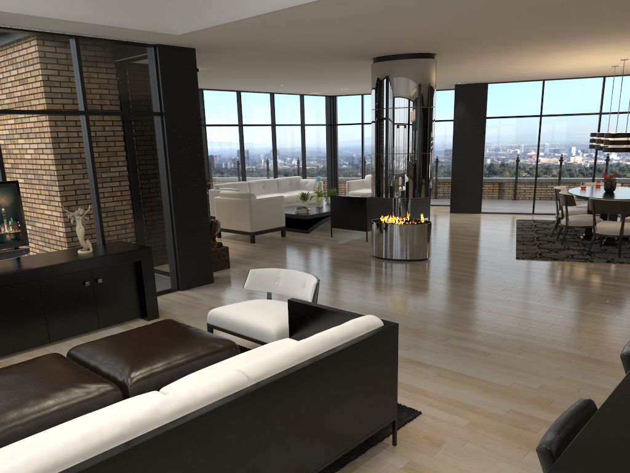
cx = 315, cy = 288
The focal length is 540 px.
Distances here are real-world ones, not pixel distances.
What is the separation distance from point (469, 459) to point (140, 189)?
4.58 metres

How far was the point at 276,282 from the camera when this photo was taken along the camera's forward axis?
180 inches

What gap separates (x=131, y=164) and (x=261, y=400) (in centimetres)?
443

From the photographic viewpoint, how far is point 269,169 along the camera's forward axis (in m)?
12.7

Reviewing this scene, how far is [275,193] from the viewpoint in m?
12.2

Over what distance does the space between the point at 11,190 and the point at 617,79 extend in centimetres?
1087

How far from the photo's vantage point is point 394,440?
3135 millimetres

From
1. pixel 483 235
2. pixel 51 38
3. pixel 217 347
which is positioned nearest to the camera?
pixel 217 347

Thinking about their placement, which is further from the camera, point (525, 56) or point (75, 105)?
point (525, 56)

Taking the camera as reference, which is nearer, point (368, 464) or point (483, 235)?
point (368, 464)

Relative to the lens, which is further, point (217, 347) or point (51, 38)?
point (51, 38)

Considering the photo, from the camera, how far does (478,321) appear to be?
17.0 feet

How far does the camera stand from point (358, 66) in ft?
26.6

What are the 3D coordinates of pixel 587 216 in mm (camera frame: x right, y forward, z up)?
(4196, 8372, 1110)

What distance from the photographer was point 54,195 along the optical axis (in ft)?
17.5

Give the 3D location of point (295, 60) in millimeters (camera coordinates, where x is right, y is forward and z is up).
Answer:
(-260, 7274, 3058)

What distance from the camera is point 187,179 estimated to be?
6322 millimetres

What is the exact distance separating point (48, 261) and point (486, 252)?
5.95 m

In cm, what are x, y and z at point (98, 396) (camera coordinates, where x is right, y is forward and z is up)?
(-117, 293, -58)

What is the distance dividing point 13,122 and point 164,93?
1.59m

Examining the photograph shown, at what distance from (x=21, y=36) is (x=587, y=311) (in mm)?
5926

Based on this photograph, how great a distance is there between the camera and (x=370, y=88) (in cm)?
1194

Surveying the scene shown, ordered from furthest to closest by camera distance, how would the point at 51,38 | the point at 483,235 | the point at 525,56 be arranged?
the point at 483,235 → the point at 525,56 → the point at 51,38
